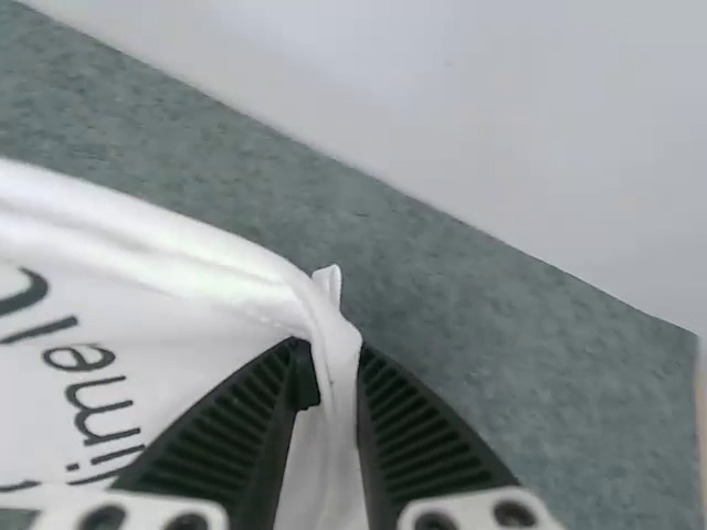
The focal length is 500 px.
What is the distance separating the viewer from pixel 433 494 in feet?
0.27

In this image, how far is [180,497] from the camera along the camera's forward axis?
0.256 feet

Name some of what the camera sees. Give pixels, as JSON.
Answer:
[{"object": "white shirt", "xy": [134, 343]}]

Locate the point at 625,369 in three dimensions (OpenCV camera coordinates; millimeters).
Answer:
(243, 97, 467)

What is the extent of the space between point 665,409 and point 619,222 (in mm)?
195

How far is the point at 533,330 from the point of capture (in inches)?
17.23

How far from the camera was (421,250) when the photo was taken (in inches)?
16.48

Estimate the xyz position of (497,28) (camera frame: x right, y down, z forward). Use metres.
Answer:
(0.079, -0.141, 0.297)

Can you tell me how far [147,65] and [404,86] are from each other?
194 millimetres

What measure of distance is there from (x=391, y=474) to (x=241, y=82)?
1.203ft

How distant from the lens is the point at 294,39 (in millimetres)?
345

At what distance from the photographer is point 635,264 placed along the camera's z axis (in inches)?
17.81

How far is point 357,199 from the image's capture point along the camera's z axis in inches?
16.16

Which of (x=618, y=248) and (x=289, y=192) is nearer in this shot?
(x=289, y=192)

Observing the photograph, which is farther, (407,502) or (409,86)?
(409,86)

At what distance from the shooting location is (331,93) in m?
0.38

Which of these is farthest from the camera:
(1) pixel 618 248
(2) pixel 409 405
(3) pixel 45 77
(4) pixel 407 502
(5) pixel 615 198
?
(1) pixel 618 248

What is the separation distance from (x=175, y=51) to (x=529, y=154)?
0.28 metres
